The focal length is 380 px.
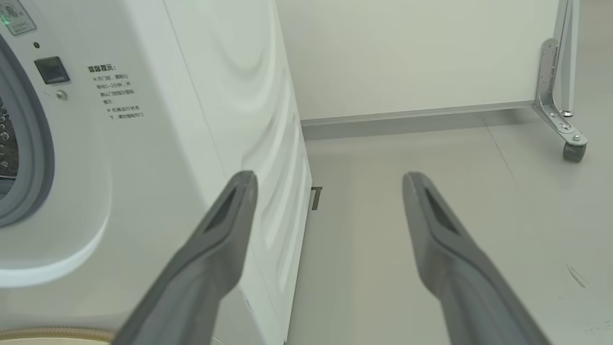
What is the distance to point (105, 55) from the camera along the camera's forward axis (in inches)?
10.90

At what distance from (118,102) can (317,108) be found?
0.770 metres

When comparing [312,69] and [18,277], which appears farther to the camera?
[312,69]

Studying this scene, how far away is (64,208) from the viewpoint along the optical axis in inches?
15.62

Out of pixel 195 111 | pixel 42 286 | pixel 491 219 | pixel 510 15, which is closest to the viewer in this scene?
pixel 195 111

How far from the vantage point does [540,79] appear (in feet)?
3.012

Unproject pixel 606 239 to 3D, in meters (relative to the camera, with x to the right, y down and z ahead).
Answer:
(0.518, 0.116, 0.629)

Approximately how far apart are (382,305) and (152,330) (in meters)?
0.605

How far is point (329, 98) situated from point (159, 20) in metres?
0.748

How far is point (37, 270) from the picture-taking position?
448 millimetres

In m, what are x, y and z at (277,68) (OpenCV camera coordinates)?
(-0.052, -0.180, 0.658)

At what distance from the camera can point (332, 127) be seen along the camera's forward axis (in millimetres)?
1250

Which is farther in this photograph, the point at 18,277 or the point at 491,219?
the point at 491,219

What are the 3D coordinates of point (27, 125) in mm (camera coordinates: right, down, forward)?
(-252, -43, 340)

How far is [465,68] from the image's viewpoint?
92.7 cm

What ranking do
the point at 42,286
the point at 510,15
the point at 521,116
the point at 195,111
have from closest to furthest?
1. the point at 195,111
2. the point at 42,286
3. the point at 510,15
4. the point at 521,116

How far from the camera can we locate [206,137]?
1.171 ft

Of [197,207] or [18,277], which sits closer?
[197,207]

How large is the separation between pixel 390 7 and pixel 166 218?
73.9 cm

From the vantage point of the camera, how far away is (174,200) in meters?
0.346

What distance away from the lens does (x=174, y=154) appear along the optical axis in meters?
0.317

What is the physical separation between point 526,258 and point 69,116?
27.07 inches

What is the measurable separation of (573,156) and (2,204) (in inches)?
40.27
